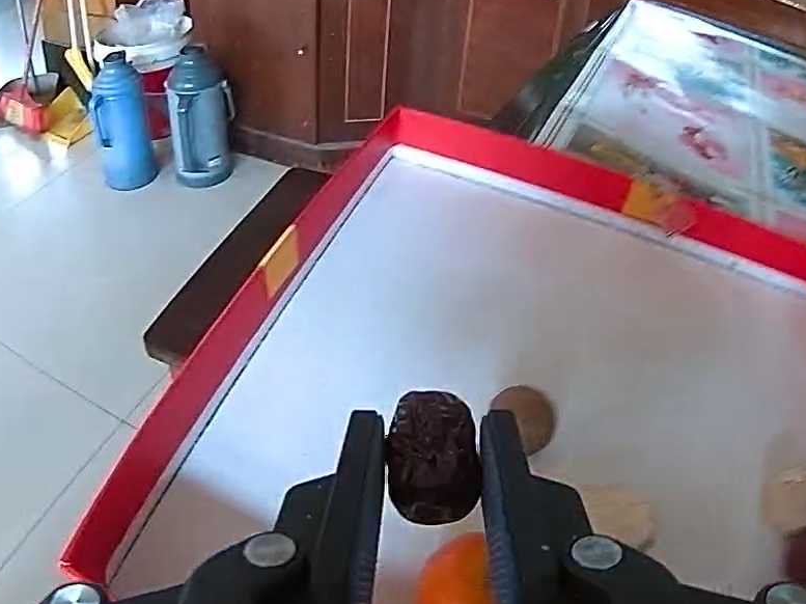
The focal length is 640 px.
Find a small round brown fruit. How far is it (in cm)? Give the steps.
Pixel: (539, 422)
Edges: (506, 388), (549, 441)
Apparent span = √((549 − 506)² + (441 − 388)²) = 68 px
Actual span ≈ 2.2 cm
Depth = focal length × actual span / apparent span = 640 × 2.2 / 68 = 20.7 cm
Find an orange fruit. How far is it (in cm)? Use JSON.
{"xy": [453, 586], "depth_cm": 14.1}
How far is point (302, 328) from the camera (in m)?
0.234
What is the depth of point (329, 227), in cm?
26.6
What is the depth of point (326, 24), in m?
1.448
